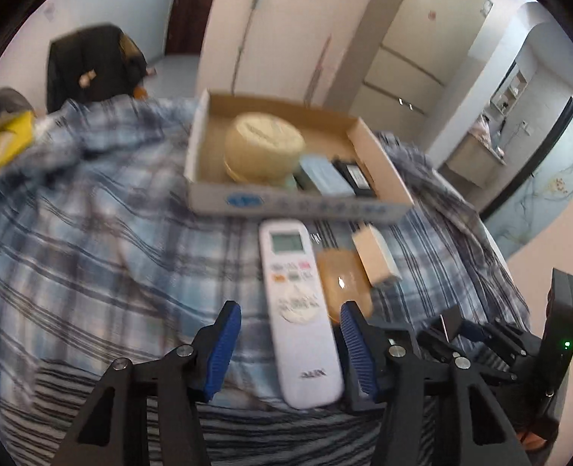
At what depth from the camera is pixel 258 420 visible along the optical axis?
0.104m

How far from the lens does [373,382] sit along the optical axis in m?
0.058

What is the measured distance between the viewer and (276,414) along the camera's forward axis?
11.0 centimetres

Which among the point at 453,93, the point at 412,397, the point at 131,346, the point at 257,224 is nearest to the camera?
the point at 412,397

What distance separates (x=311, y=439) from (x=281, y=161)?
20.2 cm

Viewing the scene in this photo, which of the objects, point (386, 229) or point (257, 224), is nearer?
point (257, 224)

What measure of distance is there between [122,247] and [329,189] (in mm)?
195

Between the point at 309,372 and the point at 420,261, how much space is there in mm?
194

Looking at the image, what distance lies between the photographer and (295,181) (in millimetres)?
252

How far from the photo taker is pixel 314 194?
0.647ft

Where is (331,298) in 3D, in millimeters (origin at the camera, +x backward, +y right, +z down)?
(-162, 33, 47)

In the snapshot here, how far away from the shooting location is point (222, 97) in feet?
0.872

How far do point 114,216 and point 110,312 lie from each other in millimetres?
74

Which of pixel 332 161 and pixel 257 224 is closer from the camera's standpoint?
pixel 257 224

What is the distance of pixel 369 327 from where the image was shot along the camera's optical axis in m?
0.083

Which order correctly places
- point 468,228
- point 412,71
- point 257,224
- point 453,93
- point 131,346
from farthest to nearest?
1. point 453,93
2. point 412,71
3. point 468,228
4. point 257,224
5. point 131,346

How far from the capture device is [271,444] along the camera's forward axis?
9.3 cm

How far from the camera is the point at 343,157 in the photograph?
1.049ft

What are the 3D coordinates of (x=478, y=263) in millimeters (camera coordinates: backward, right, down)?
(-267, 298, 43)

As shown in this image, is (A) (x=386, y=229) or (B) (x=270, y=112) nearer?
(A) (x=386, y=229)

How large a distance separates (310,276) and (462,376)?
126 mm

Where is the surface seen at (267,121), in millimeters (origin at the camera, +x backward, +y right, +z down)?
(-204, -18, -107)

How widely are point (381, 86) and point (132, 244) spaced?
1352mm
